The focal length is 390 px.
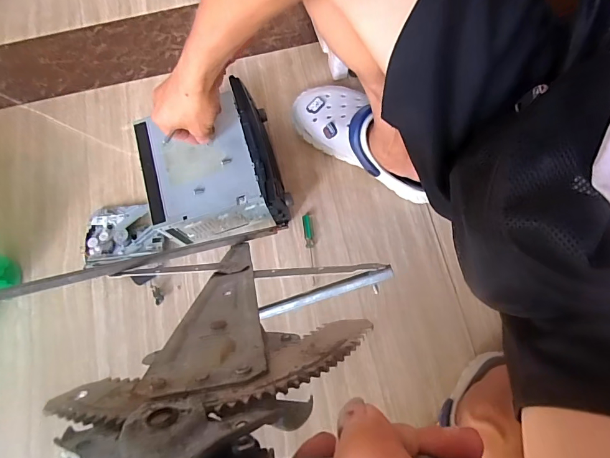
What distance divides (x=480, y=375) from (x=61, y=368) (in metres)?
0.607

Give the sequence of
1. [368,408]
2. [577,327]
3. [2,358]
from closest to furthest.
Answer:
[368,408], [577,327], [2,358]

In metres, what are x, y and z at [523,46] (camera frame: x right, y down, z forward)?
(0.187, -0.156, 0.336)

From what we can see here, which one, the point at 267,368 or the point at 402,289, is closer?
the point at 267,368

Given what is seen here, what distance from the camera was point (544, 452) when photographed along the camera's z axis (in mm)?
271

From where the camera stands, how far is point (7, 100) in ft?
2.292

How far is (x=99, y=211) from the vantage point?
0.631 m

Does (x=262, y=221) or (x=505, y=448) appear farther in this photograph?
(x=262, y=221)

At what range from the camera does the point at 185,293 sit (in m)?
0.596

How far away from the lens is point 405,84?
367mm

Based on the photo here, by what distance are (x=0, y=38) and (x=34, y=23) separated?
2.54 inches

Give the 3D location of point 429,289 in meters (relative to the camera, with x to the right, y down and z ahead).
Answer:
(0.193, 0.094, 0.605)

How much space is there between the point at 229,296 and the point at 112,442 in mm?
179

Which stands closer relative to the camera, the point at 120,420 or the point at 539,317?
the point at 120,420

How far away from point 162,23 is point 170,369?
0.714 m

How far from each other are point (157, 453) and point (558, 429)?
272 mm

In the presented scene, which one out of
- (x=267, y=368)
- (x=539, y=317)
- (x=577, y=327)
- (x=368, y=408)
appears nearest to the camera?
(x=368, y=408)

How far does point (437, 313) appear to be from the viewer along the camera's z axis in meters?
0.591

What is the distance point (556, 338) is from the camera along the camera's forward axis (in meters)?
0.321

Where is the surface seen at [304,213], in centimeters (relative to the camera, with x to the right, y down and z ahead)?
(-0.1, -2.4, 63.0)

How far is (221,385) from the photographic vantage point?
18.5cm

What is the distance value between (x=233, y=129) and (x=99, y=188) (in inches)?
10.47

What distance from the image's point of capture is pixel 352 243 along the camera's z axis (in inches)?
24.91
